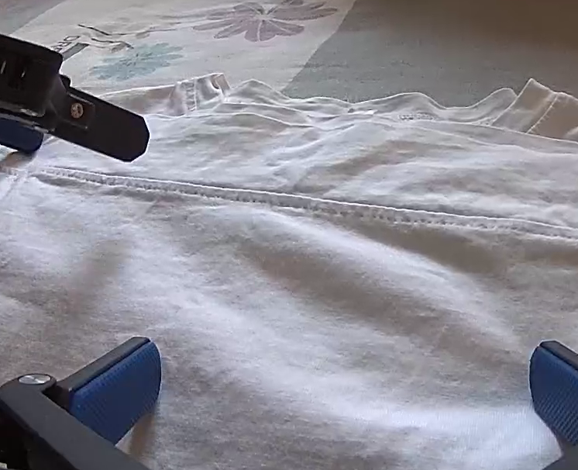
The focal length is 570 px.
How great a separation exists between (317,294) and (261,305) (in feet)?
0.057

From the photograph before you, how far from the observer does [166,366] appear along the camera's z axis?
161mm

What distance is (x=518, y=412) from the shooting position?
0.130m

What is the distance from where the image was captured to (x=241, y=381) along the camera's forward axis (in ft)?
0.501

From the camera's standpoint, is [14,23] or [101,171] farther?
[14,23]

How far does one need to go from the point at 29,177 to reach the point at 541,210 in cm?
22.2

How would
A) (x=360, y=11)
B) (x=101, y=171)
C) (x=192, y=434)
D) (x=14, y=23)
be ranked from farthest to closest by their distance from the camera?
(x=14, y=23) → (x=360, y=11) → (x=101, y=171) → (x=192, y=434)

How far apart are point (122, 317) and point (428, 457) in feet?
0.338

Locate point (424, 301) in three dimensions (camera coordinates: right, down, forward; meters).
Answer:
(0.040, 0.020, 0.168)

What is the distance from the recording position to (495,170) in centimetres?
21.0

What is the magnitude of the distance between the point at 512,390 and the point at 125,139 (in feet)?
0.524

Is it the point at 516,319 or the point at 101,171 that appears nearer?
the point at 516,319

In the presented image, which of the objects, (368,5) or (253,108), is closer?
(253,108)

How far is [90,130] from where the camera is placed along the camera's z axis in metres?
0.197

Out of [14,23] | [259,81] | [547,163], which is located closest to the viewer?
[547,163]

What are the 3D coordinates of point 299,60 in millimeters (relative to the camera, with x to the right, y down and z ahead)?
(5, -111, 356)

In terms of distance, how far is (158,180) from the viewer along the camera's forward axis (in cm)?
23.6

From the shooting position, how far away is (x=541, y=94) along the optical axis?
0.814 ft

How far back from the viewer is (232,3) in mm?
493

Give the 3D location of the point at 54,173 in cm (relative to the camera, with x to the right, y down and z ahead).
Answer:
(-10.9, -2.7, 25.2)

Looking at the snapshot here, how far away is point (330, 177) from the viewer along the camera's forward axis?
0.718 feet

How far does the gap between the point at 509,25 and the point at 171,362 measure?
1.092ft

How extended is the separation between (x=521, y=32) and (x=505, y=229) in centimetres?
23.8
